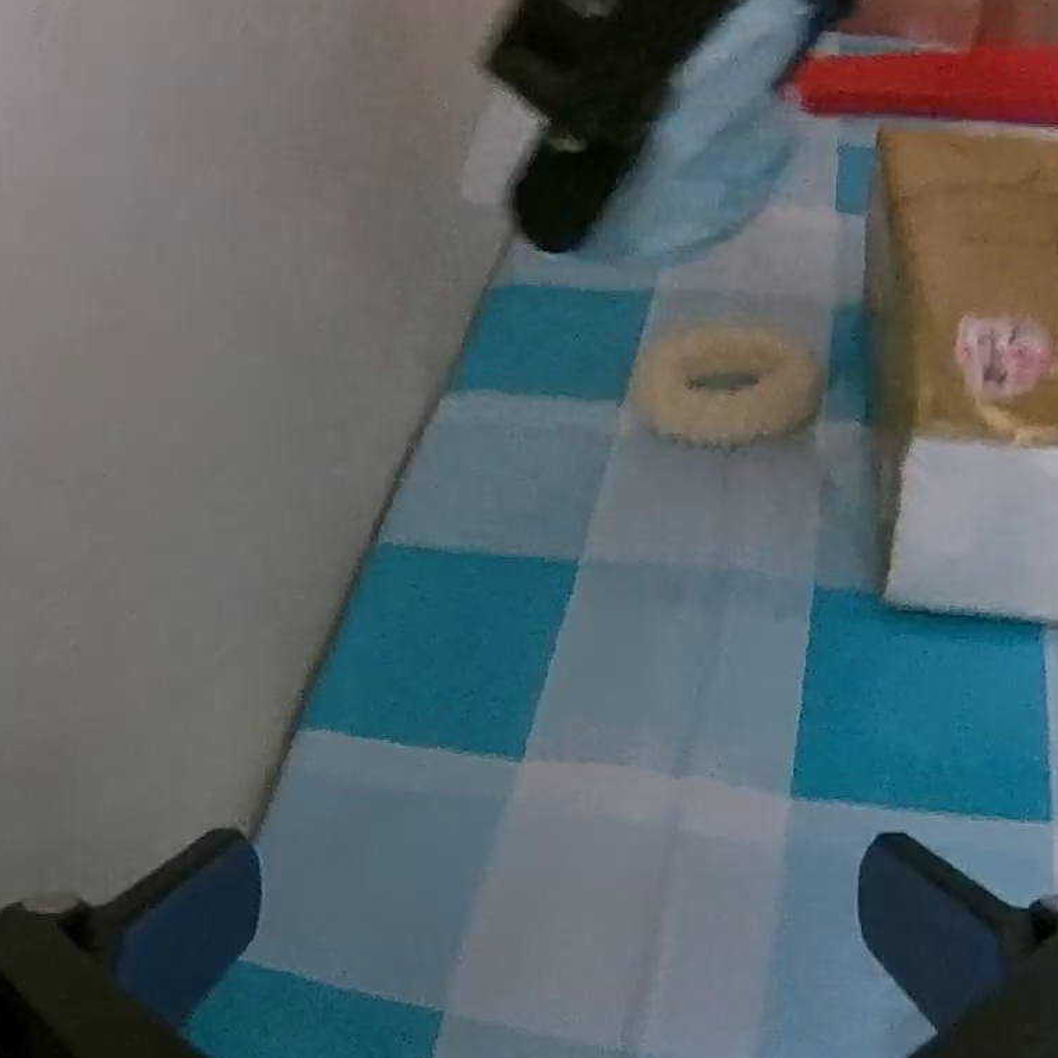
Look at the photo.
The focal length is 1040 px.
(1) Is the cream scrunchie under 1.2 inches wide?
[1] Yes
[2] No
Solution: [2] No
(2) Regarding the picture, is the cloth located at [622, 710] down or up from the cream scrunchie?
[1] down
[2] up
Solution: [1] down
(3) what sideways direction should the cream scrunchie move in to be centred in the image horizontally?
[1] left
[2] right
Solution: [1] left
